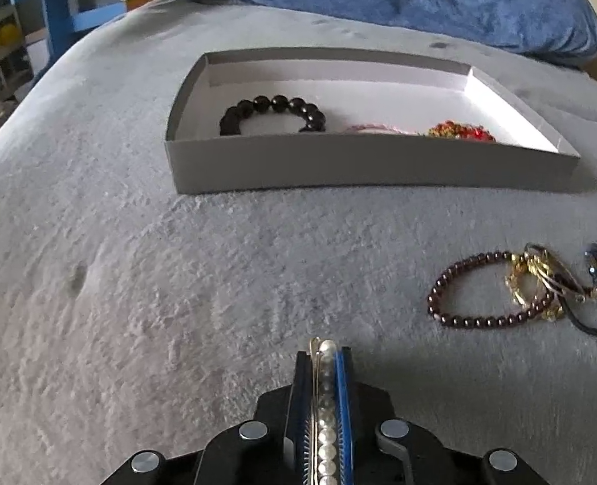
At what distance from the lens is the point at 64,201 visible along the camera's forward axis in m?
0.189

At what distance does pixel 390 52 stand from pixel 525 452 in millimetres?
353

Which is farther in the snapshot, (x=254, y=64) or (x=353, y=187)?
(x=254, y=64)

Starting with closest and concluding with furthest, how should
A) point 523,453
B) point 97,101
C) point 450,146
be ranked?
point 523,453, point 450,146, point 97,101

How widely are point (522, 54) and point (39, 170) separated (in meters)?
1.039

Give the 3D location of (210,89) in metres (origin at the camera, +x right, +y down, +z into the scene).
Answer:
(-0.086, -0.148, 0.308)

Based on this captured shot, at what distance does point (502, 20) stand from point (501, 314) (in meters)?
0.956

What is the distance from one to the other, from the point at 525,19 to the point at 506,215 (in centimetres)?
88.9

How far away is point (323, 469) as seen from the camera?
0.266 feet

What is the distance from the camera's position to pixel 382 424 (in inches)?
2.85

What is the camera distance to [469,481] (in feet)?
0.187

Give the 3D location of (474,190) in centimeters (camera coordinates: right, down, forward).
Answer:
(11.5, -3.7, 21.1)

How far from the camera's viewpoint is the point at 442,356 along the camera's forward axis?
0.129 meters

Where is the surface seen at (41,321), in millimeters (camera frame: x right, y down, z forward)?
(-124, 34, 133)

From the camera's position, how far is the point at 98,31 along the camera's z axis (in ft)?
1.515

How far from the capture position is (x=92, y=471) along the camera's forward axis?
3.55 inches

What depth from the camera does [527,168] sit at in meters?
0.202

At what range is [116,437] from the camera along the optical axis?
3.99 inches

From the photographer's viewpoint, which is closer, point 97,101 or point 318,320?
point 318,320

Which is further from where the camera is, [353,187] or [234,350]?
[353,187]

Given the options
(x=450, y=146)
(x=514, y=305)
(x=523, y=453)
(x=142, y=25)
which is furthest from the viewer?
(x=142, y=25)

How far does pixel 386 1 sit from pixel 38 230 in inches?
35.70

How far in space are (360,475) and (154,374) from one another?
0.091m
